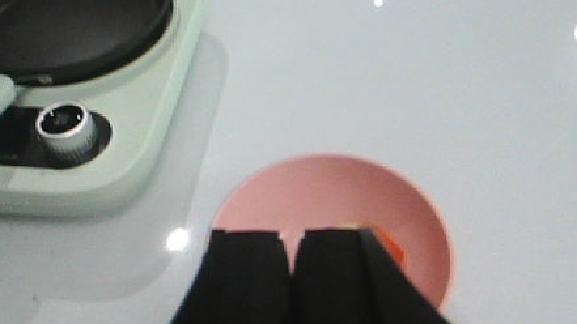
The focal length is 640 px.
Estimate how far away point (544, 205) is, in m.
0.44
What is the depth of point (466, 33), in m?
0.56
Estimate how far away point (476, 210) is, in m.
0.43
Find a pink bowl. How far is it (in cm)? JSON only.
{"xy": [312, 191], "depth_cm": 40.3}
